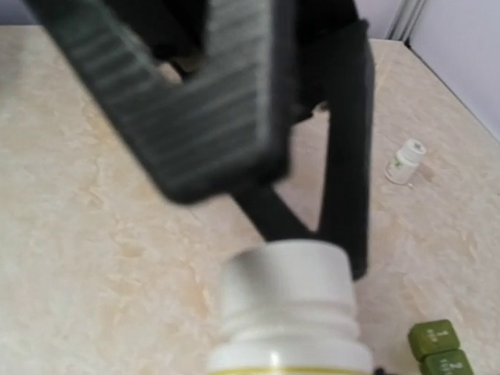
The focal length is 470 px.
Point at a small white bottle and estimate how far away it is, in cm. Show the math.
Pixel: (287, 291)
Edges: (221, 307), (355, 307)
Size in the image = 355 − 221 = 134 px
True size ≈ 2.6 cm
Depth = focal length × true size ÷ size in the image = 470 × 2.6 ÷ 134 = 9.1 cm
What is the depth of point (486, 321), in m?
0.425
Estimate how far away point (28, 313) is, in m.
0.311
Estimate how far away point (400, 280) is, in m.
0.437
